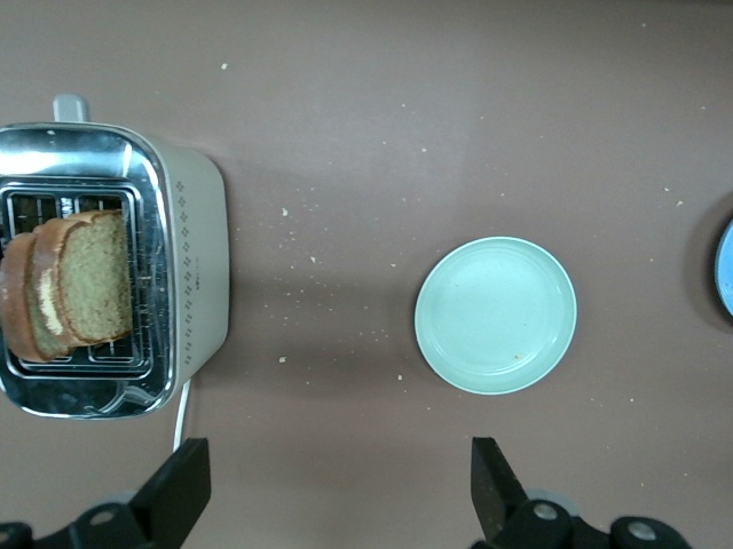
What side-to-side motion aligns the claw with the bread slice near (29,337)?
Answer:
241 millimetres to the left
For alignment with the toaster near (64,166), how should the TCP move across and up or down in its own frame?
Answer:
228 millimetres to the left and 134 millimetres up
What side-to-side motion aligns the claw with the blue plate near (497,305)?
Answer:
168 millimetres to the right
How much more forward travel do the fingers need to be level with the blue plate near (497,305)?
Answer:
390 millimetres
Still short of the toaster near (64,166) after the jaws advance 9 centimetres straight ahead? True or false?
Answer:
true
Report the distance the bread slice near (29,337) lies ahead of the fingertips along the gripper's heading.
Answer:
160 millimetres
